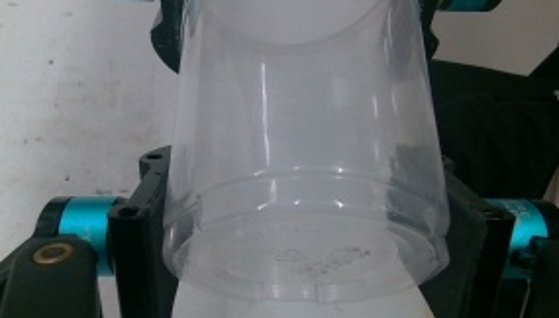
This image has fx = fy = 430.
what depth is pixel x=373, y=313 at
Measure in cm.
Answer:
21.3 centimeters
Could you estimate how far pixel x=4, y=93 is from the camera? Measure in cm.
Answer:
22.0 centimeters
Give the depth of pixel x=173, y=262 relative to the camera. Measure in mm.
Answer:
81 millimeters
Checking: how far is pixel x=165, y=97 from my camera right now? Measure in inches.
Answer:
9.2 inches
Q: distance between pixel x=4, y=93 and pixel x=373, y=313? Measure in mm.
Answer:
224 millimeters
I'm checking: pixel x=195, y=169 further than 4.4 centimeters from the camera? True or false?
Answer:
True
